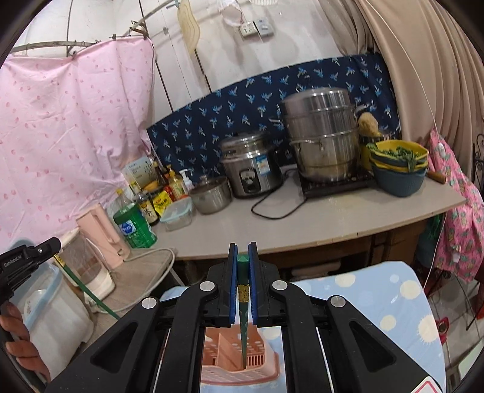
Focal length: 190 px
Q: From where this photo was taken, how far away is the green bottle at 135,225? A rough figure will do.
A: About 64 centimeters
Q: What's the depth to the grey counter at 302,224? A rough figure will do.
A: About 54 centimeters
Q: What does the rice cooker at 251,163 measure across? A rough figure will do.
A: About 22 centimeters
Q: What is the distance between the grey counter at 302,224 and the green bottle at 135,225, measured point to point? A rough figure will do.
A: About 61 centimeters
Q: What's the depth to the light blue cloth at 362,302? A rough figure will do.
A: About 28 centimeters
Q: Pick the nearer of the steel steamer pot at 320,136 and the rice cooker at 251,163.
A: The steel steamer pot
